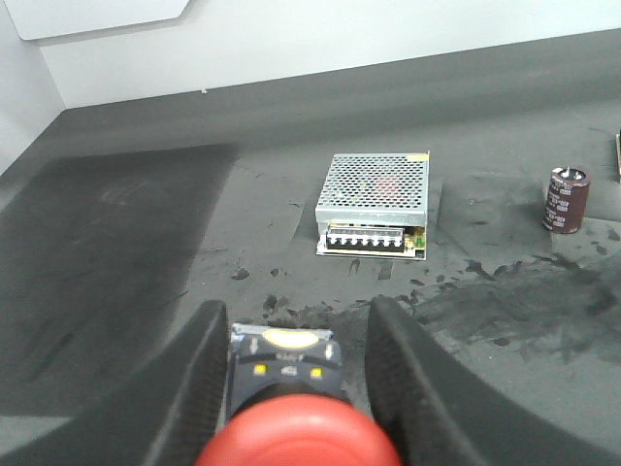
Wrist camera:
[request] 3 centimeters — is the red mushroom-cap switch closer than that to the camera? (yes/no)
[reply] no
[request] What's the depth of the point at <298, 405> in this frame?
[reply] Around 8.6 centimeters.
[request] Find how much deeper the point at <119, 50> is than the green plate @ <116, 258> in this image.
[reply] This photo doesn't show any green plate.
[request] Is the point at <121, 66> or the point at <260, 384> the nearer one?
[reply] The point at <260, 384>, I think.
